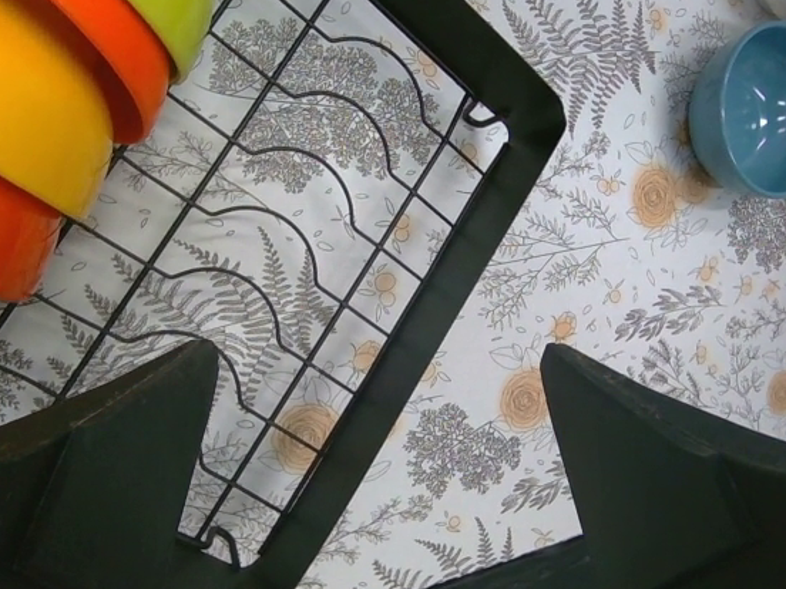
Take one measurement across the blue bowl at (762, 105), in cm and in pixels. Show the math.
Actual size ~ 11.2 cm
Edge pixels: (763, 24), (763, 194)
Size in pixels = 194 - 24 = 170 px
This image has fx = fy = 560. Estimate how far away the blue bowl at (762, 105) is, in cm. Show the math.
Depth = focal length * actual size / size in pixels = 560 * 11.2 / 170 = 36.9 cm
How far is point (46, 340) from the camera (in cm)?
26.3
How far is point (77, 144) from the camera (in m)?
0.186
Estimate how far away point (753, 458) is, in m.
0.072
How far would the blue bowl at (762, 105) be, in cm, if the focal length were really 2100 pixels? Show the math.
Depth = focal length * actual size / size in pixels = 2100 * 11.2 / 170 = 138.4 cm
